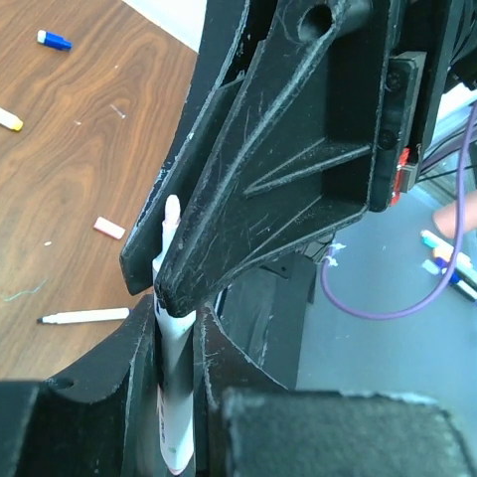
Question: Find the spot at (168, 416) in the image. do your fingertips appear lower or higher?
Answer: higher

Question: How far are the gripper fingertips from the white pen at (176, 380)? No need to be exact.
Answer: about 3 cm

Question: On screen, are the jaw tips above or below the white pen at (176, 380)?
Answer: above

